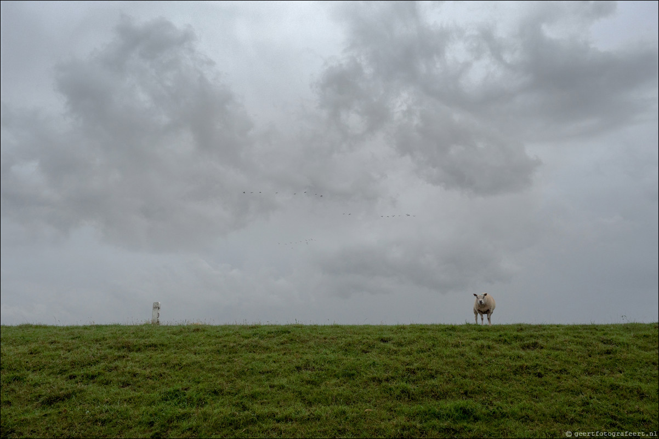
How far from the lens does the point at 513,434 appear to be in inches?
499

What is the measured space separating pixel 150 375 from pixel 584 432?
50.6 feet

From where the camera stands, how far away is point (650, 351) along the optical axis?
18.1 meters

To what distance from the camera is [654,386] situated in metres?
15.3

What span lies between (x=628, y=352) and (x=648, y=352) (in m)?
0.84

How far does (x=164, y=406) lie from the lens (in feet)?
47.1

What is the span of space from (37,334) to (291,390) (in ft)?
51.3

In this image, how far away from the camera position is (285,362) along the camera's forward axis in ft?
57.1

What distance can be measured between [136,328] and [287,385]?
12039mm

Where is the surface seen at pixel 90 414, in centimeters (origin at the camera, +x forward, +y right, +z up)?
(1425, -816, -665)

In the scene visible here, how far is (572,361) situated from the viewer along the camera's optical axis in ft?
55.8

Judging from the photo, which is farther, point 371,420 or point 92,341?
point 92,341

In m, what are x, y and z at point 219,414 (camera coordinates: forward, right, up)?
(13.77, -3.64, -6.44)

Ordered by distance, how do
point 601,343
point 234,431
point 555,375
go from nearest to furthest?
point 234,431
point 555,375
point 601,343

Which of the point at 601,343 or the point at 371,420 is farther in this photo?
the point at 601,343

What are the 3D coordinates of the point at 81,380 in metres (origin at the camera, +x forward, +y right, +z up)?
(16.53, -9.79, -6.39)

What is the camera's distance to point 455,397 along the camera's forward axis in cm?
1459

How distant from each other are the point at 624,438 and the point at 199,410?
44.0ft

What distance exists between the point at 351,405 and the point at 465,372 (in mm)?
4939

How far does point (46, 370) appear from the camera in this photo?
17.3m

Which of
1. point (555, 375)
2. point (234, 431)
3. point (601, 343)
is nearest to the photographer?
point (234, 431)

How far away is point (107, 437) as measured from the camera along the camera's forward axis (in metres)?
13.2
